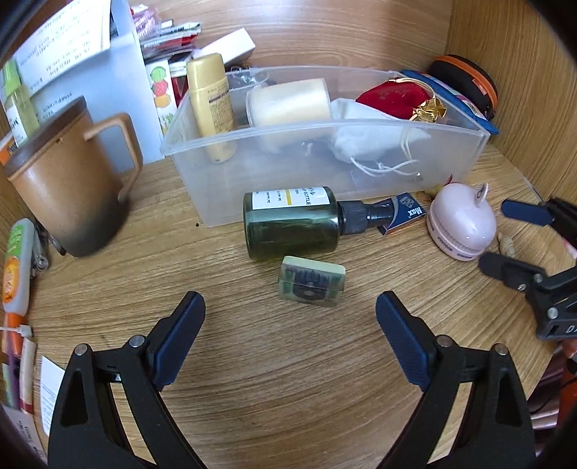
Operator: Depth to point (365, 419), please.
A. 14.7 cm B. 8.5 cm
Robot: B. 8.5 cm
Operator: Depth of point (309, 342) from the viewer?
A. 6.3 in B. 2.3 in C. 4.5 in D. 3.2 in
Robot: C. 4.5 in
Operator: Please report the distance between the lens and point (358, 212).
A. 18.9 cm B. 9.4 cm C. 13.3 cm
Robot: C. 13.3 cm
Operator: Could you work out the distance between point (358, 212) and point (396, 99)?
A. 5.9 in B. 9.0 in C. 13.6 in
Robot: A. 5.9 in
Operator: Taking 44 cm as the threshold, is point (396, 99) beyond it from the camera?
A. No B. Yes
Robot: A. No
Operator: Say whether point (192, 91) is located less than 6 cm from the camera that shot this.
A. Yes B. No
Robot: B. No
